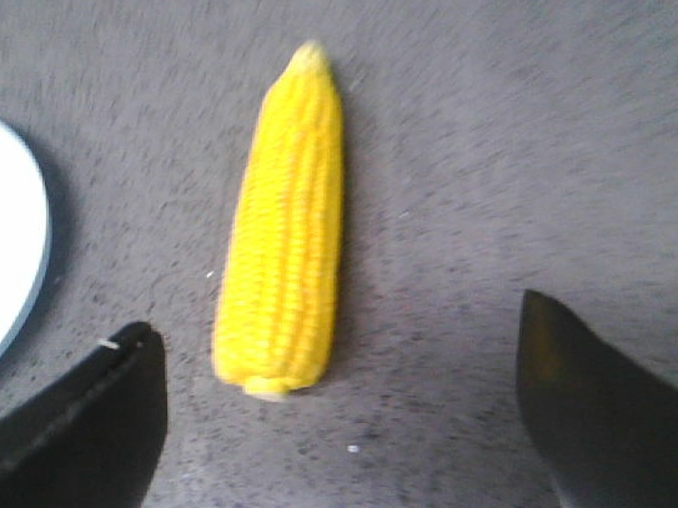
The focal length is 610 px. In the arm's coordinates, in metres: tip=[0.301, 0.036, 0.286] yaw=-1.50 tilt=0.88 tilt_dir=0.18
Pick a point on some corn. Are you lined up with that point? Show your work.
Corn: at (271, 336)
Going straight down, the gripper lands at: (401, 466)
Gap right in the image ≈ -0.047 m
Gap up in the image ≈ 0.043 m
Image right, in the arm's axes = (cos(yaw), sin(yaw)) = (cos(-1.50), sin(-1.50)) = (0.071, -0.997)
Image up, in the arm's axes = (-sin(yaw), cos(yaw)) = (0.997, 0.071)
Move = gap right × image right + gap up × image up = -0.047 × (0.071, -0.997) + 0.043 × (0.997, 0.071) = (0.040, 0.050) m
New position = tip + move = (0.301, 0.036) + (0.040, 0.050) = (0.341, 0.086) m
Length of the move = √(0.040² + 0.050²) = 0.064 m
Lined up (within 0.02 m)? 0.064 ≥ 0.02, so no
